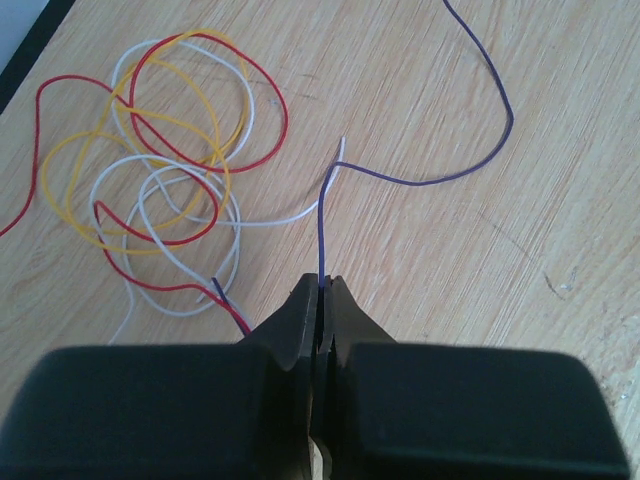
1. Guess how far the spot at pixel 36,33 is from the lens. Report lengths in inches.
10.4in.
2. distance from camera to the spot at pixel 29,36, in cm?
26.6cm.
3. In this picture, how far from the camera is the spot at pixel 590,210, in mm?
203mm.
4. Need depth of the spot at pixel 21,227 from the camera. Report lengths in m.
0.222m.
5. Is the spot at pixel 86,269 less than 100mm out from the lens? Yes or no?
No.
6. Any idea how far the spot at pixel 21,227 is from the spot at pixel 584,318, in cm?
30.8cm.
